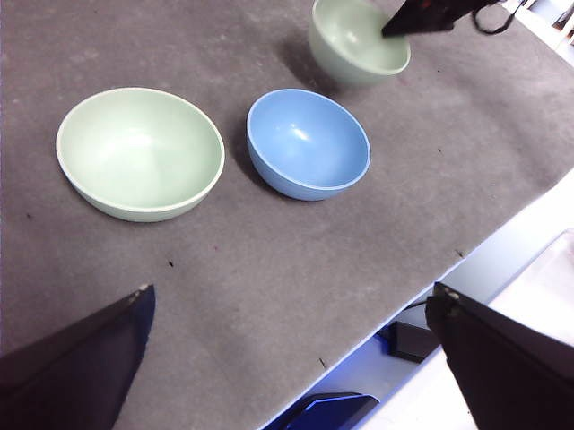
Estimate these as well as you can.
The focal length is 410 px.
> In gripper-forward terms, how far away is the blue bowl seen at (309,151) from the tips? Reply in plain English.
The fingertips would come level with the blue bowl seen at (309,151) after a forward move of 0.363 meters.
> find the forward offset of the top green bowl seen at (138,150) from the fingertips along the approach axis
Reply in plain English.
Projected onto the approach axis, the distance from the fingertips to the top green bowl seen at (138,150) comes to 0.291 meters.
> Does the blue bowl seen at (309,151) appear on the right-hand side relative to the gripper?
Yep.
